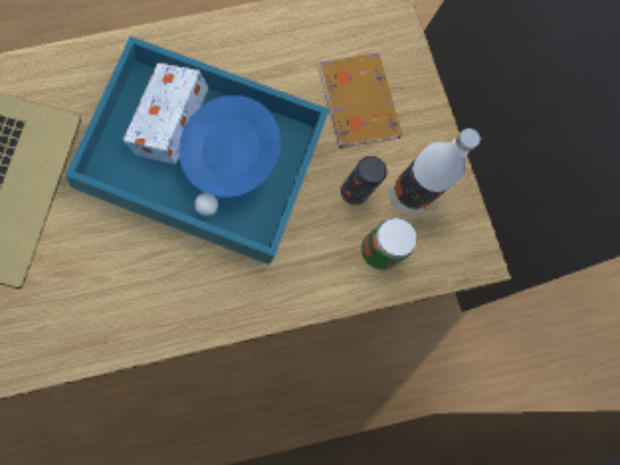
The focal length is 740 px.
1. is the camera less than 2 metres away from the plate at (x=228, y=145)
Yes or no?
yes
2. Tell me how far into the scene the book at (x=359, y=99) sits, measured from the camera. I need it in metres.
1.46 metres
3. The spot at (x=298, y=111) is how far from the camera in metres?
1.41 metres
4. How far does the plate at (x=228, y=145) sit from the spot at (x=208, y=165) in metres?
0.05 metres
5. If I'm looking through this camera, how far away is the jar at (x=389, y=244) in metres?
1.31 metres
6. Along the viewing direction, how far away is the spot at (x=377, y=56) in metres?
1.49 metres
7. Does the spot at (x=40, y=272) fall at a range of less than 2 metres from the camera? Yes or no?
yes
